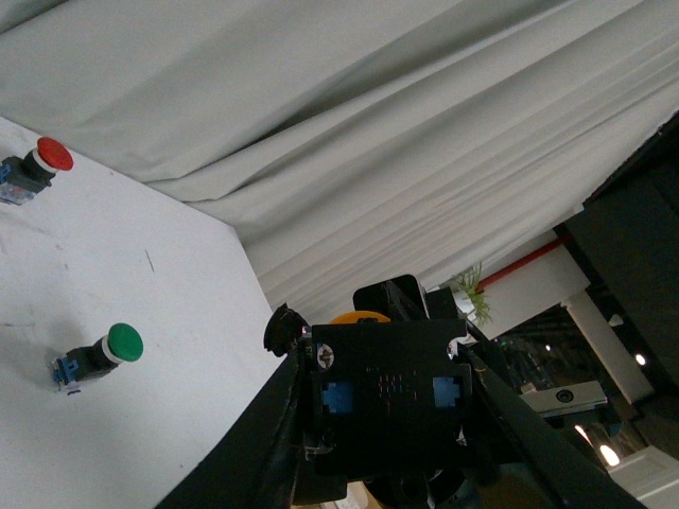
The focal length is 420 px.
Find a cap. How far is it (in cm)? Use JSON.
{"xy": [125, 345], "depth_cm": 37.8}
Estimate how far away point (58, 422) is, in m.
0.362
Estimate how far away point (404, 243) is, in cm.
139.6
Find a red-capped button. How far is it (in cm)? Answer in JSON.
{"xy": [53, 153], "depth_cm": 41.9}
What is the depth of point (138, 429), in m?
0.435
